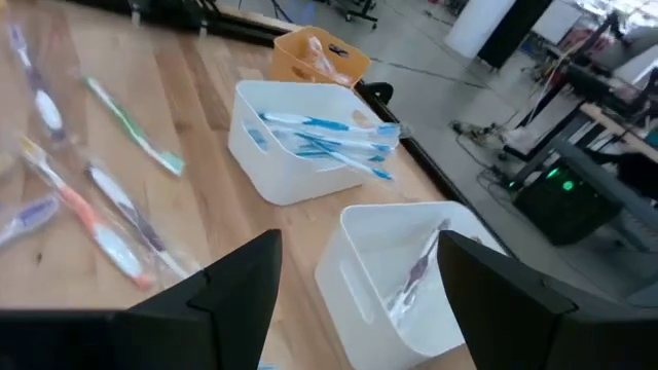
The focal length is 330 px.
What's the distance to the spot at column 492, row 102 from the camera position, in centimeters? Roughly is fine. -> It's 479 cm away.
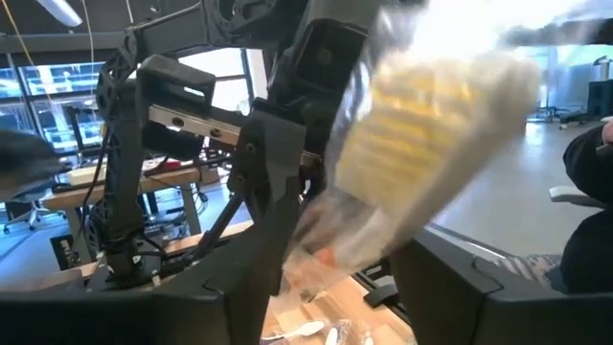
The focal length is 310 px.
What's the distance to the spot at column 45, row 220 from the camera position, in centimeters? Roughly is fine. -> It's 346 cm away.
